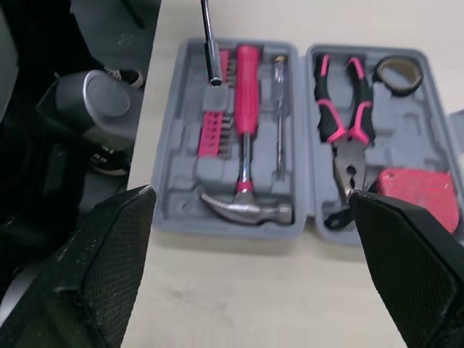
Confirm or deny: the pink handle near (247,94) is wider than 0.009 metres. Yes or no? yes
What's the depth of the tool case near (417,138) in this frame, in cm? around 24.9 centimetres
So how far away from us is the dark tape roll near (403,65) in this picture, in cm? around 27.9 centimetres
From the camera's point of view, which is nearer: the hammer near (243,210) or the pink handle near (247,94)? the hammer
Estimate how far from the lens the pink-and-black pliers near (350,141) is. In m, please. around 0.244 metres
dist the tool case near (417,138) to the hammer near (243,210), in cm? around 17.1 centimetres
